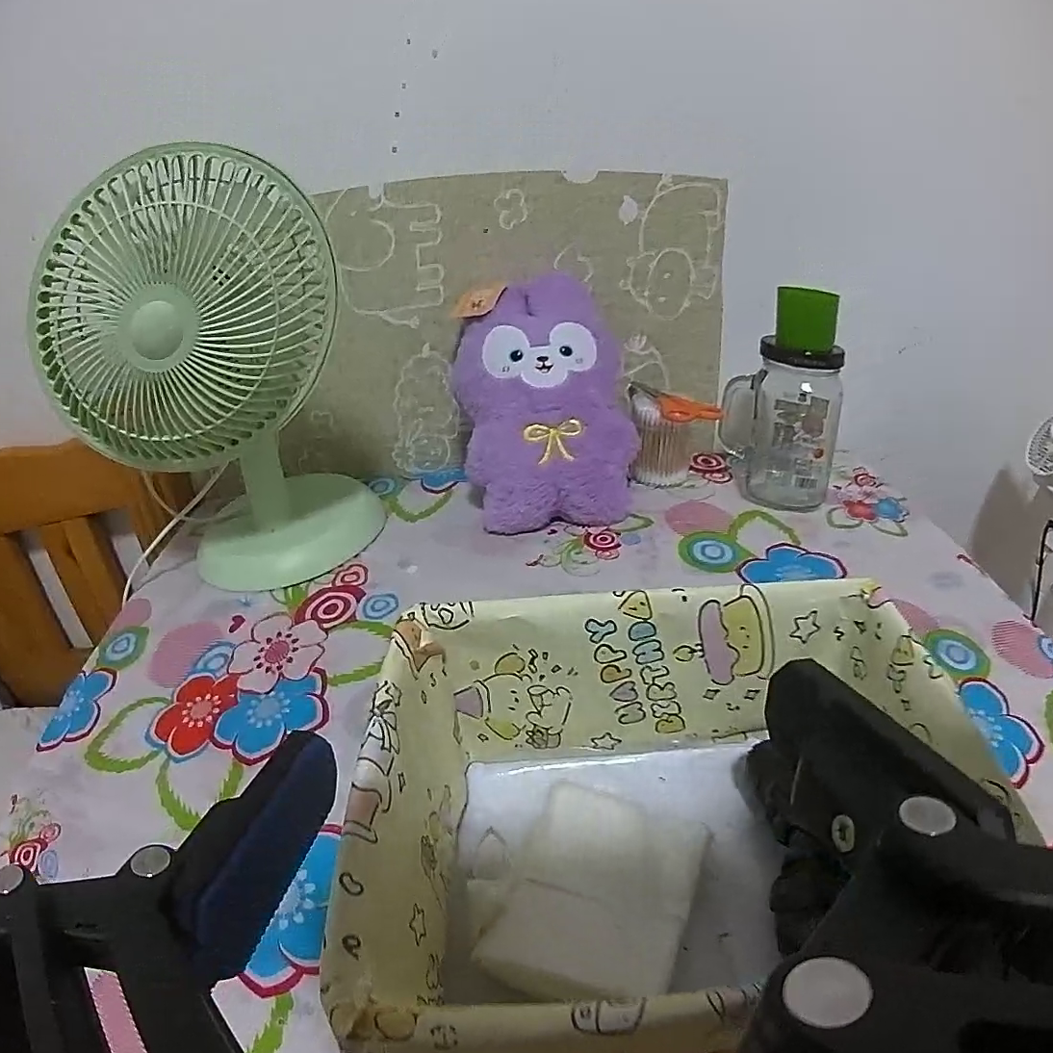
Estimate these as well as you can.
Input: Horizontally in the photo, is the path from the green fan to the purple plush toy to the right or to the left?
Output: Right
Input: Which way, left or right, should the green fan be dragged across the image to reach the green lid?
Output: Right
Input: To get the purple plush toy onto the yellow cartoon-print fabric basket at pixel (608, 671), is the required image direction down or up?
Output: Down
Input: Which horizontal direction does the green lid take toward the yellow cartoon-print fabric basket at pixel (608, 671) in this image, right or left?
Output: Left
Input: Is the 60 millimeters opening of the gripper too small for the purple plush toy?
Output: Yes
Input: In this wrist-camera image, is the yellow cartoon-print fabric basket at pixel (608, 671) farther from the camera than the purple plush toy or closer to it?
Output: Closer
